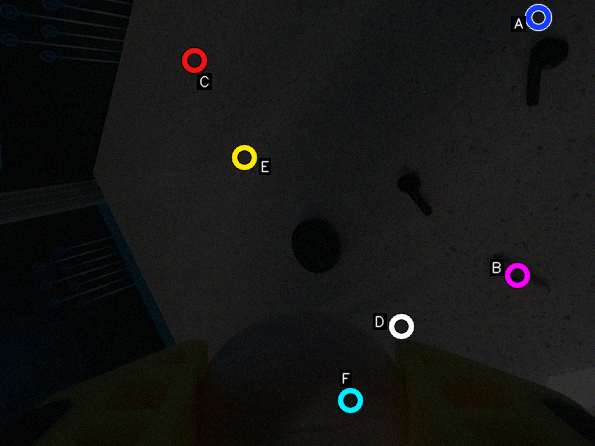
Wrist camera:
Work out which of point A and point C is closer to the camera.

point A

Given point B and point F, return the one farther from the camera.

point B

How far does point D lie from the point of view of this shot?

29.6 centimetres

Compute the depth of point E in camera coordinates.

37.8 centimetres

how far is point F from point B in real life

18.9 centimetres

